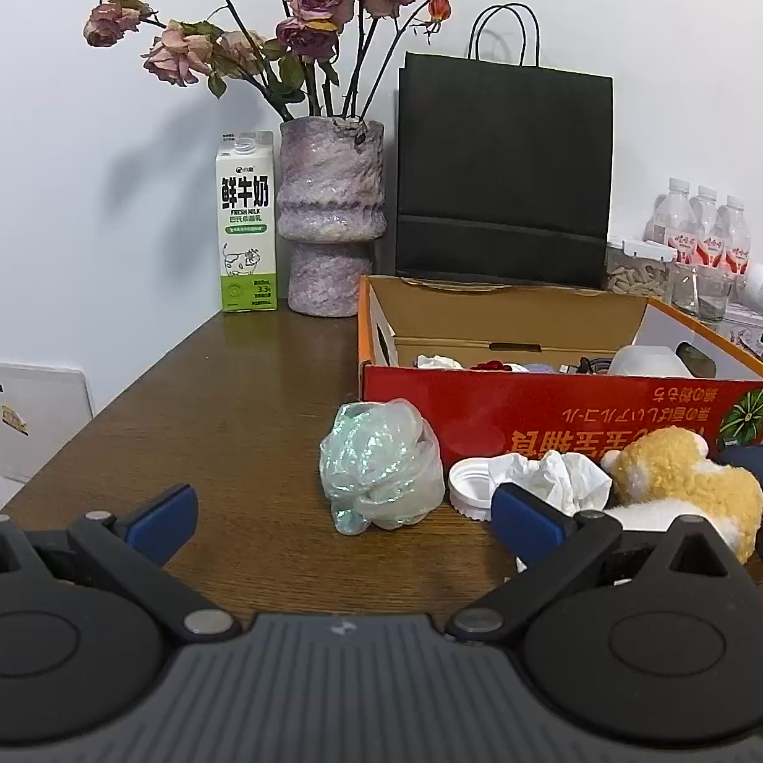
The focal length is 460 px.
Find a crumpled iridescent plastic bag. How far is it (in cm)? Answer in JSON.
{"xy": [380, 467], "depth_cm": 20.7}
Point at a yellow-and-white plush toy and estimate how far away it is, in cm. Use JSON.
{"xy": [683, 485], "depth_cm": 17.2}
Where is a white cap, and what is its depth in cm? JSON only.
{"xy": [470, 485], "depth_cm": 24.1}
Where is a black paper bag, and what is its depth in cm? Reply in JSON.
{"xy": [504, 170], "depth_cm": 47.7}
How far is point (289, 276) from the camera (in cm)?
59.0
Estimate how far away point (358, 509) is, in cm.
21.5
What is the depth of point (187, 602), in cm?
6.3
